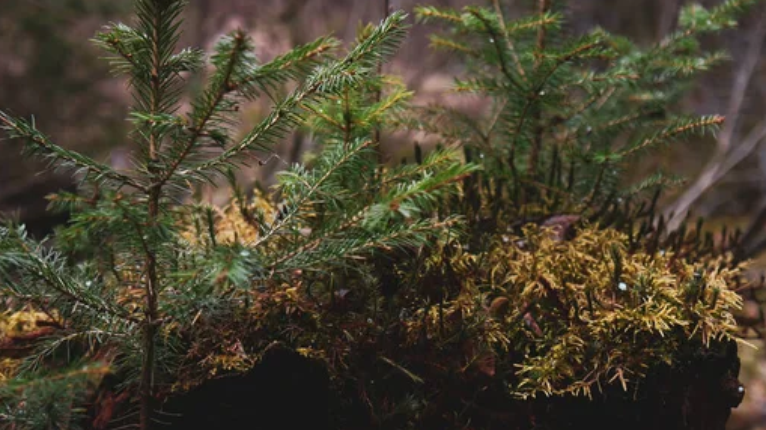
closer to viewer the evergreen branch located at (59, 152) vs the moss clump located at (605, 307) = The evergreen branch.
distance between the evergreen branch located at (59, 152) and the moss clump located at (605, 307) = 35.9 cm.
